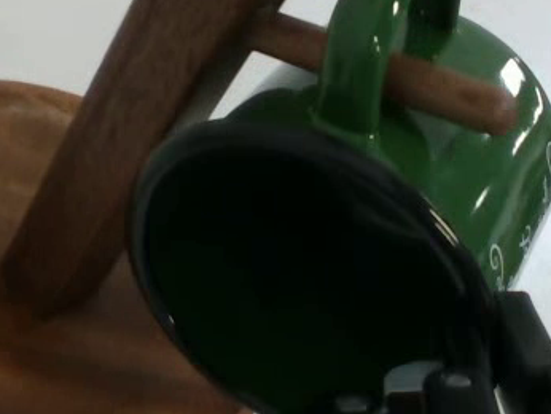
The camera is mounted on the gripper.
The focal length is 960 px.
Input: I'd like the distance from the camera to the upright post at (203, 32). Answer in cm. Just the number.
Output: 20
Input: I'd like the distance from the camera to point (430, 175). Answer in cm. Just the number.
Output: 19
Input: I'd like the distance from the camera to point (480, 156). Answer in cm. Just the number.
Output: 20
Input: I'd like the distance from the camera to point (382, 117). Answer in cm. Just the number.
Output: 19
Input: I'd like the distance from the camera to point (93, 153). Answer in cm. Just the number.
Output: 23
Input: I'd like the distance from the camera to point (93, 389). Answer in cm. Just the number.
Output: 28
